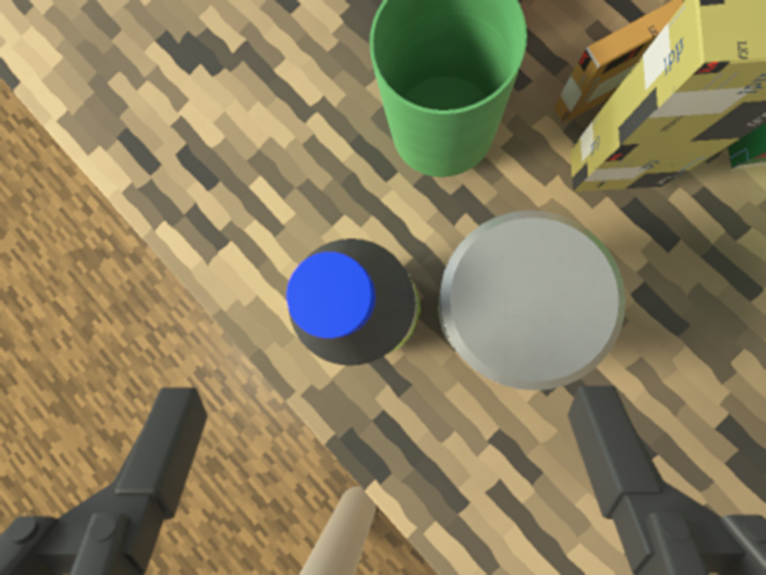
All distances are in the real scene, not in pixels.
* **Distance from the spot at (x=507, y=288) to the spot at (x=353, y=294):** 6.7 cm
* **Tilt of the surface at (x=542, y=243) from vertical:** 90°
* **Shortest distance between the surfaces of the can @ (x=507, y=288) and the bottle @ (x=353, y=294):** 1.1 cm
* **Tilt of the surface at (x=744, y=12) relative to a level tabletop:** 0°
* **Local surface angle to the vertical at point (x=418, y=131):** 1°
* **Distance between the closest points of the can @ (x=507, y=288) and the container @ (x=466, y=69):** 5.1 cm
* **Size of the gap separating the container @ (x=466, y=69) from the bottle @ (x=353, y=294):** 6.4 cm
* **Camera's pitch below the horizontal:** 82°
